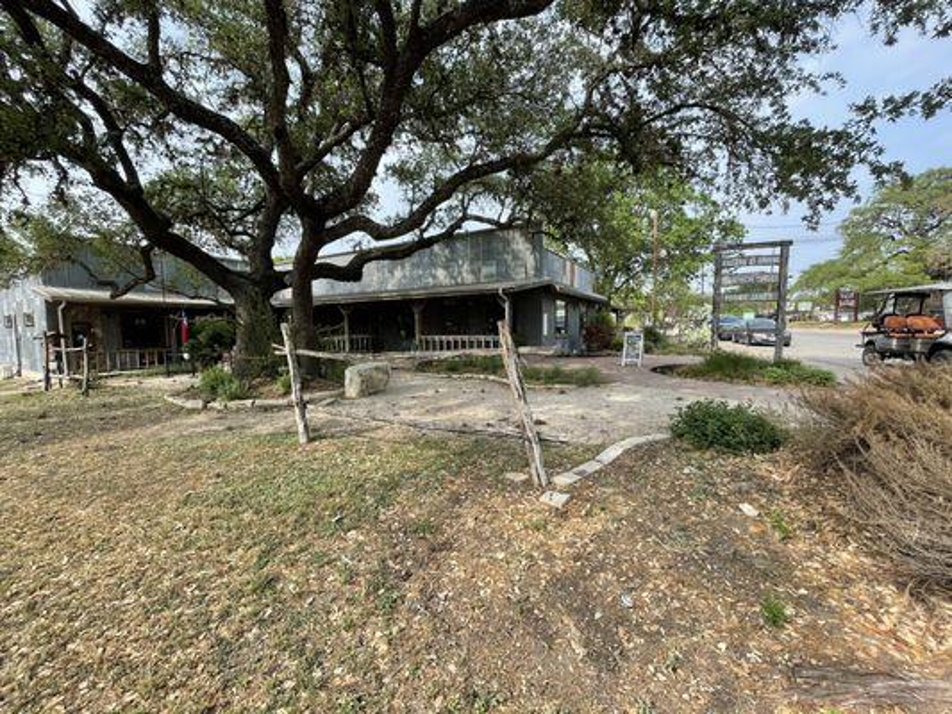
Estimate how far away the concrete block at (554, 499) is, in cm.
348.2
